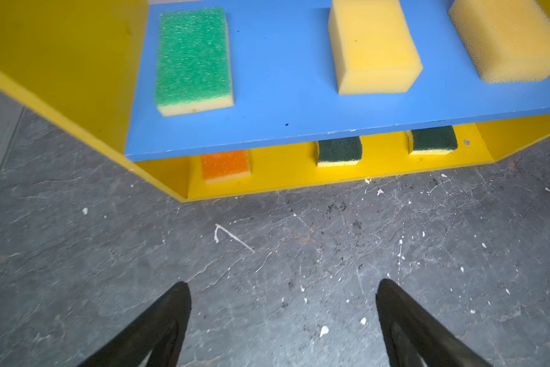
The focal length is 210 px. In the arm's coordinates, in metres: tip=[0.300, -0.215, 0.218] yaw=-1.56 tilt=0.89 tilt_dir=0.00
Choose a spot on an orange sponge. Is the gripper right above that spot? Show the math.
Orange sponge: at (224, 165)
Where the gripper would land: (280, 285)
Offset right in the image ≈ -0.082 m
Offset up in the image ≈ 0.151 m
Image right, in the arm's axes = (cos(yaw), sin(yaw)) = (cos(-1.56), sin(-1.56)) = (0.011, -1.000)
Image up, in the arm's axes = (-sin(yaw), cos(yaw)) = (1.000, 0.011)
Move = offset right × image right + offset up × image up = -0.082 × (0.011, -1.000) + 0.151 × (1.000, 0.011) = (0.150, 0.084) m
New position = tip + move = (0.300, -0.215) + (0.150, 0.084) = (0.450, -0.131) m
Length of the move = √(0.150² + 0.084²) = 0.172 m
Lined up (within 0.02 m)? 0.172 ≥ 0.02, so no
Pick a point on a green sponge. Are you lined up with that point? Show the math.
Green sponge: at (193, 58)
Where the gripper would land: (280, 285)
Offset right in the image ≈ -0.084 m
Offset up in the image ≈ 0.188 m
Image right, in the arm's axes = (cos(yaw), sin(yaw)) = (cos(-1.56), sin(-1.56)) = (0.011, -1.000)
Image up, in the arm's axes = (-sin(yaw), cos(yaw)) = (1.000, 0.011)
Move = offset right × image right + offset up × image up = -0.084 × (0.011, -1.000) + 0.188 × (1.000, 0.011) = (0.187, 0.086) m
New position = tip + move = (0.300, -0.215) + (0.187, 0.086) = (0.487, -0.129) m
Length of the move = √(0.187² + 0.086²) = 0.206 m
Lined up (within 0.02 m)? 0.206 ≥ 0.02, so no
